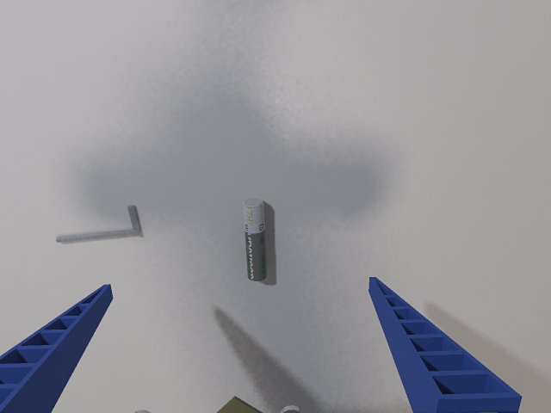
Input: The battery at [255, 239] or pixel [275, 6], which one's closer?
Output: Pixel [275, 6].
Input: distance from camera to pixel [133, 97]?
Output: Approx. 18.6 centimeters.
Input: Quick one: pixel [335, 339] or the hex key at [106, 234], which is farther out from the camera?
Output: Pixel [335, 339].
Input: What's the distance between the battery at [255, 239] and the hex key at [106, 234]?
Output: Approx. 7.8 centimeters.
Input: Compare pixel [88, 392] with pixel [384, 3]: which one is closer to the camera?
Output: Pixel [384, 3].
